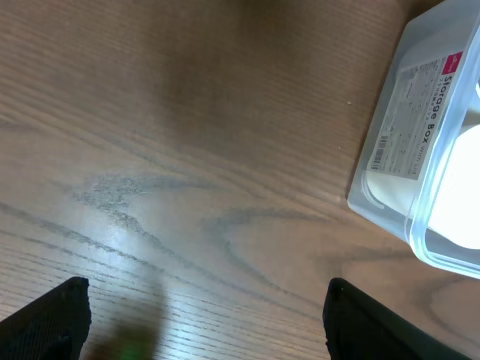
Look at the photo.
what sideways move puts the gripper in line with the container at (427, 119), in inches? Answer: right by 5.1
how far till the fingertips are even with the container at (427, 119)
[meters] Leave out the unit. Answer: 0.116
